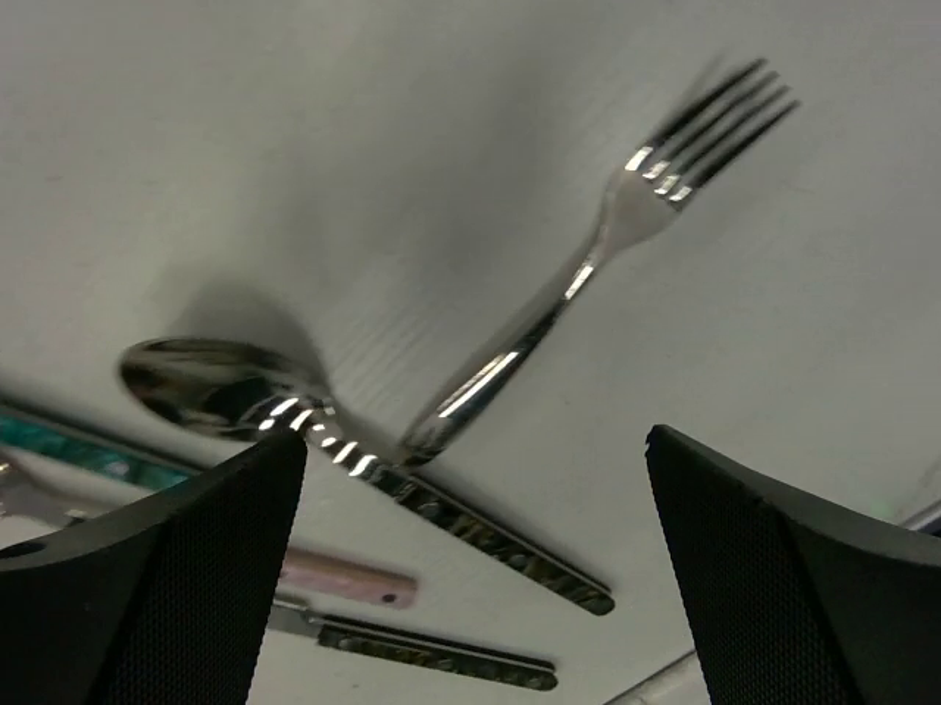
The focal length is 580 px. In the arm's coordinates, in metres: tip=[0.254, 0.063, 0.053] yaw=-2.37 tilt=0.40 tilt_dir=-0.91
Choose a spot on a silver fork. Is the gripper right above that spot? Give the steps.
Silver fork: pixel (691, 150)
Spot straight below the gripper: (471, 347)
Error right in the image ≈ 0.063 m
Error up in the image ≈ 0.062 m
Image right, in the arm's axes = (cos(yaw), sin(yaw)) = (cos(-2.37), sin(-2.37)) = (-0.717, -0.697)
Image up, in the arm's axes = (-sin(yaw), cos(yaw)) = (0.697, -0.717)
Move = error right × image right + error up × image up = 0.063 × (-0.717, -0.697) + 0.062 × (0.697, -0.717) = (-0.002, -0.088) m
Goal = tip + move = (0.254, 0.063) + (-0.002, -0.088) = (0.252, -0.025) m
Distance to move = √((-0.002)² + (-0.088)²) = 0.088 m
Lined up (within 0.02 m)? 0.088 ≥ 0.02, so no
